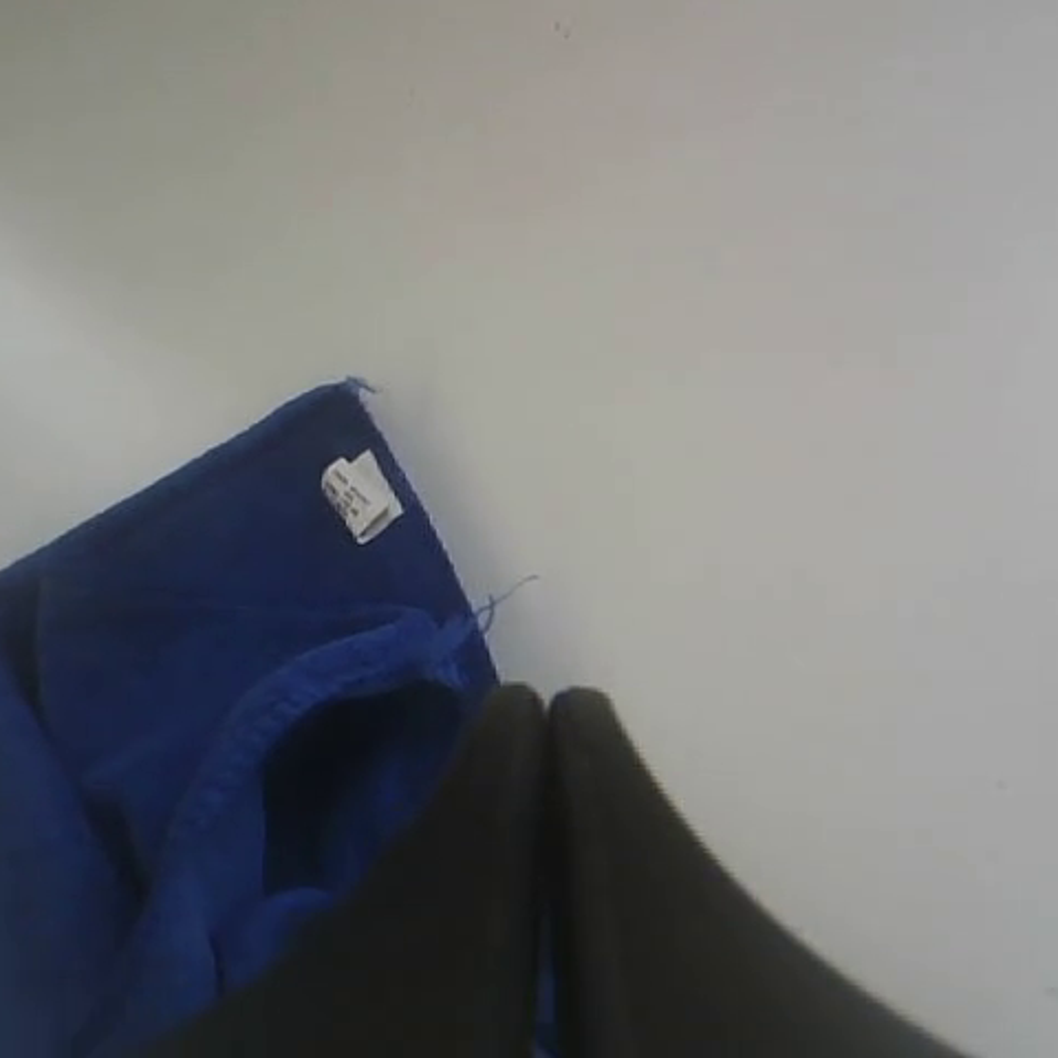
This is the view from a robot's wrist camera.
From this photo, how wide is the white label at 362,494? 18mm.
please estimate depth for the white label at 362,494 335mm.
